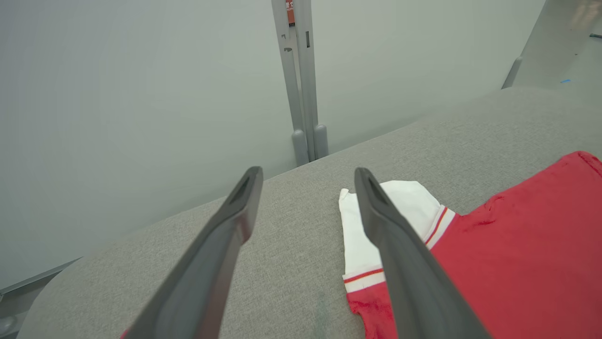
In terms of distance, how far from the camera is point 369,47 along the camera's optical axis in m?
0.607

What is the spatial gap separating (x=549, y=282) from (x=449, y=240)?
0.333 ft

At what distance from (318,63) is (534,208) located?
1.634 feet

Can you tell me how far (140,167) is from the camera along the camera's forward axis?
0.564m

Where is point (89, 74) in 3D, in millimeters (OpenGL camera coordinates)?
(-394, 163, -414)

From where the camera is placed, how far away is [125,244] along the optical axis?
13.34 inches

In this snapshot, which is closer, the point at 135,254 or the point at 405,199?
the point at 405,199

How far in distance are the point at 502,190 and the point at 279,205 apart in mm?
316

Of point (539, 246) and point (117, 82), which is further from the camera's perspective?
point (117, 82)

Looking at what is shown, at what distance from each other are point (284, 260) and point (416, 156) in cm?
27.3

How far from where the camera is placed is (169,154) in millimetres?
572

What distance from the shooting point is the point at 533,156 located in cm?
35.2

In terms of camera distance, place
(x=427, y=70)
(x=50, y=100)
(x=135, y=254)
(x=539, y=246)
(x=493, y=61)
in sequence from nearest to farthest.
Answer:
(x=539, y=246) → (x=135, y=254) → (x=50, y=100) → (x=427, y=70) → (x=493, y=61)

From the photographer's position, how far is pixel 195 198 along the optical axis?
0.689 m

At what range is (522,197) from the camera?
0.962 feet

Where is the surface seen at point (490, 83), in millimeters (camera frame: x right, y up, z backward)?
(790, 324, -923)

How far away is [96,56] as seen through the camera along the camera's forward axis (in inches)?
15.85

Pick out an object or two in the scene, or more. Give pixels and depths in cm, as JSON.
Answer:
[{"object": "metal post", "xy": [301, 85], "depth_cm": 60.2}]
